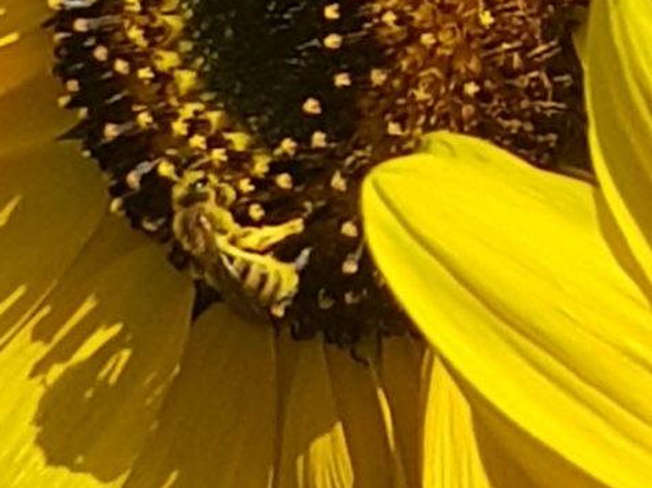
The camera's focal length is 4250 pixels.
Q: The overlapping petal at pixel (50, 433) is how far from the camera, in mm?
A: 355 millimeters
Q: The honey bee at pixel (239, 257) is how far from the camera, in mm?
A: 333 millimeters
Q: The surface at (651, 203) is how far from the camera, in mm?
A: 295 millimeters
Q: The surface at (204, 384) is how far from the camera, in mm?
A: 355 millimeters
Q: The surface at (577, 259) is how far from the camera, in mm?
A: 296 millimeters
Q: The surface at (29, 221) is how far from the camera, in mm?
A: 355 millimeters
